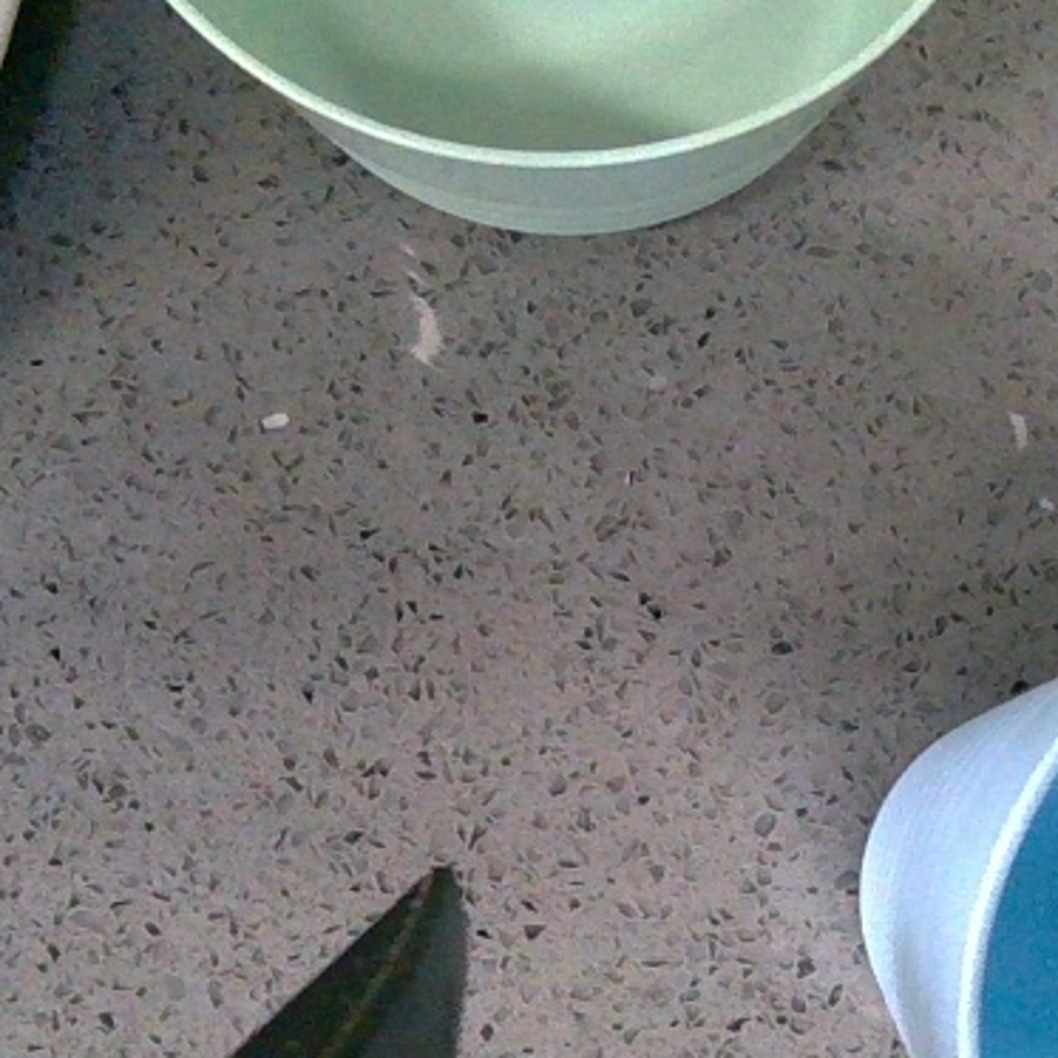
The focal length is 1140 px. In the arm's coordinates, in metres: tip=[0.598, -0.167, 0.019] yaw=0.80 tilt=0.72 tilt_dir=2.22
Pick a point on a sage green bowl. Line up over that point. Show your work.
Sage green bowl: at (526, 106)
Spot straight below the gripper: (669, 902)
Offset right in the image ≈ -0.027 m
Offset up in the image ≈ 0.123 m
Image right, in the arm's axes = (cos(yaw), sin(yaw)) = (cos(0.80), sin(0.80)) = (0.697, 0.717)
Image up, in the arm's axes = (-sin(yaw), cos(yaw)) = (-0.717, 0.697)
Move = offset right × image right + offset up × image up = -0.027 × (0.697, 0.717) + 0.123 × (-0.717, 0.697) = (-0.107, 0.066) m
Goal = tip + move = (0.598, -0.167) + (-0.107, 0.066) = (0.491, -0.101) m
Distance to move = √((-0.107)² + 0.066²) = 0.126 m
Lined up already (within 0.02 m)? 0.126 ≥ 0.02, so no
